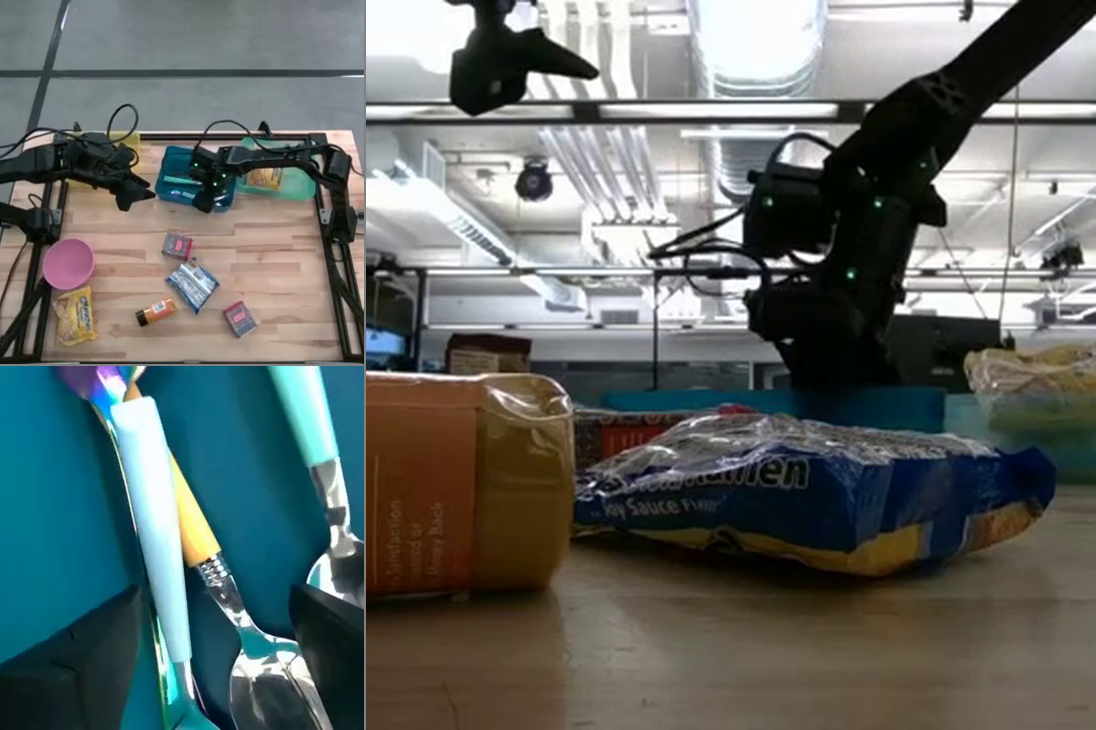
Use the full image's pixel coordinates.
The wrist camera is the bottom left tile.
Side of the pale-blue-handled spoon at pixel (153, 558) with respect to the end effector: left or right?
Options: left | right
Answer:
left
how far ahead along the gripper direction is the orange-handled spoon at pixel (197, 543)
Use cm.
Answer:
1.1 centimetres
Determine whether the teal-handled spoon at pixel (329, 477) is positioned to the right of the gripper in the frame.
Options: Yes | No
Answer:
Yes
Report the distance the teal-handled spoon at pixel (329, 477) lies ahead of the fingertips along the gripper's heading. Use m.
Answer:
0.012 metres
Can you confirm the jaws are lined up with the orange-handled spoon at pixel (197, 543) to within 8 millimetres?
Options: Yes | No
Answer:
No
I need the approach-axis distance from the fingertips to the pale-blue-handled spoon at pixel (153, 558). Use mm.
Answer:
5 millimetres
